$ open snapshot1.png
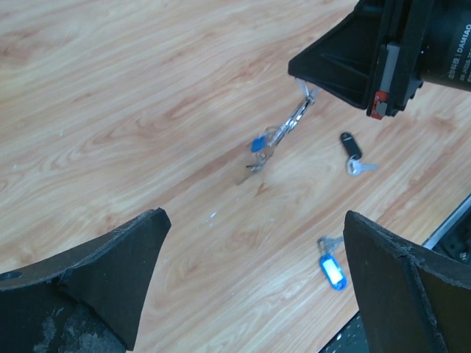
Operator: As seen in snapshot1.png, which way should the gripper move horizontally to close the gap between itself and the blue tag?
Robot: Right
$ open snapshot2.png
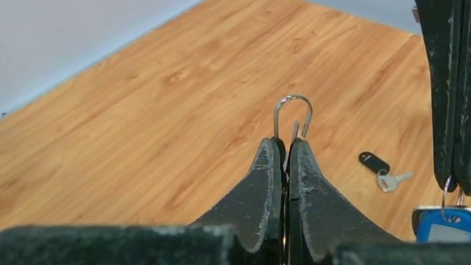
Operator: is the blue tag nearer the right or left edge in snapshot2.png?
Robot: Right
